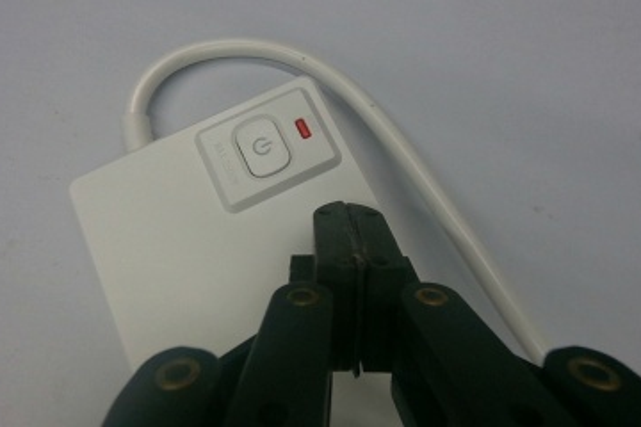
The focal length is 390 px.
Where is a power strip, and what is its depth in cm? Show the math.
Position in the image: (194, 209)
Endpoints: (104, 285), (359, 171)
Size in the image = sqrt((359 - 104)^2 + (285 - 171)^2) = 279 px
True size: about 8.3 cm
Distance = focal length * true size / size in the image = 390 * 8.3 / 279 = 11.6 cm
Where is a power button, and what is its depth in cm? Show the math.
Position in the image: (262, 146)
Endpoints: (249, 121), (275, 174)
Size in the image = sqrt((275 - 249)^2 + (174 - 121)^2) = 59 px
True size: about 1.9 cm
Distance = focal length * true size / size in the image = 390 * 1.9 / 59 = 12.6 cm
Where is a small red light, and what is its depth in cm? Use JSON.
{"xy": [305, 132], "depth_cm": 11.8}
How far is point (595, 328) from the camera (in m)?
0.128
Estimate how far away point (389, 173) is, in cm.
14.1
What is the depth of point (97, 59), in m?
0.156
